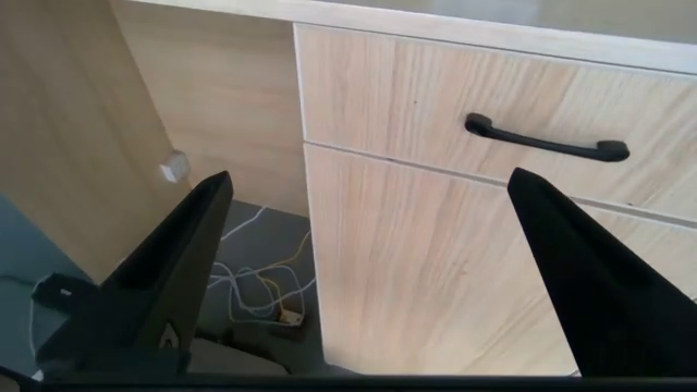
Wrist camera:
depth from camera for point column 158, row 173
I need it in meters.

1.300 m or so.

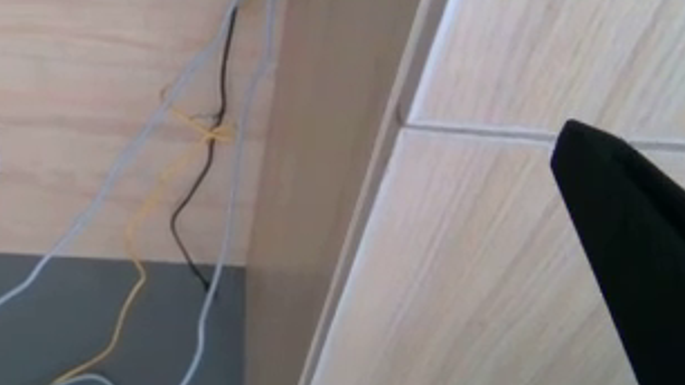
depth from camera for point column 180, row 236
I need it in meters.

1.236 m or so.

